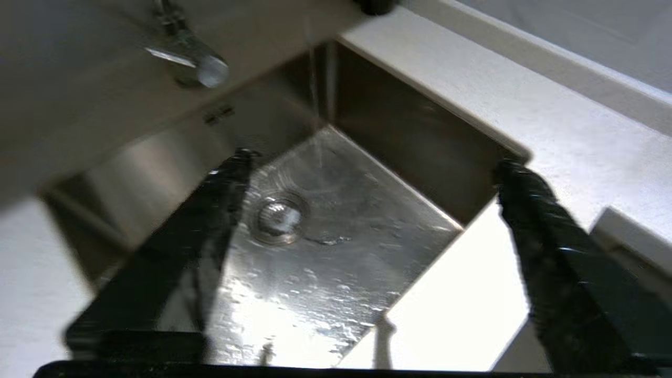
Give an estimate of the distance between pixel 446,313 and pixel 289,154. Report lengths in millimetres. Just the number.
478
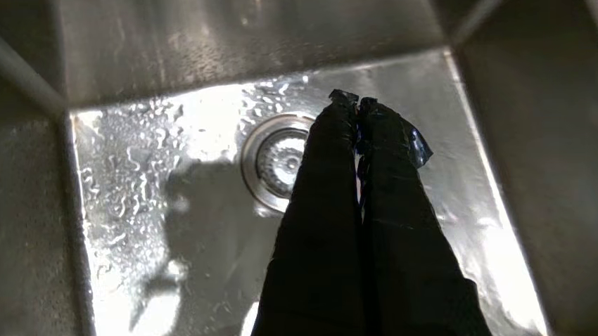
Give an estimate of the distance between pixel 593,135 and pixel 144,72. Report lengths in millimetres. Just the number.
420
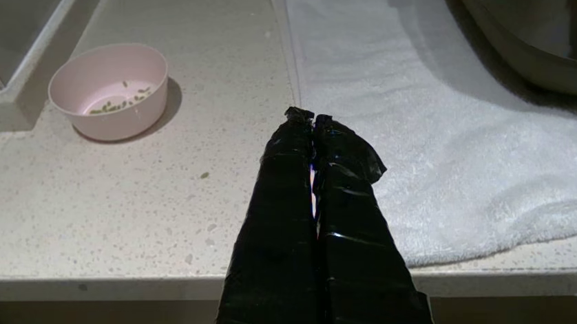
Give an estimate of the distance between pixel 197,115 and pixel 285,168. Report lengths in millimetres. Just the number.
363
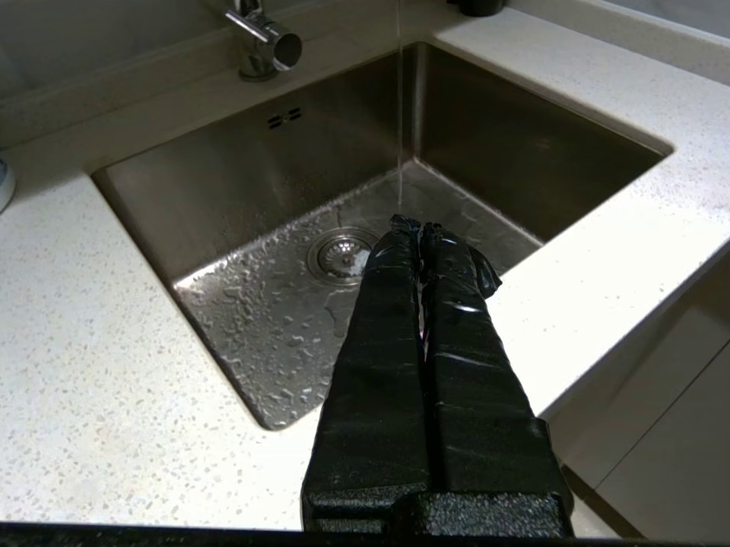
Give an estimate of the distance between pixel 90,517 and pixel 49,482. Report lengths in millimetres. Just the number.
39
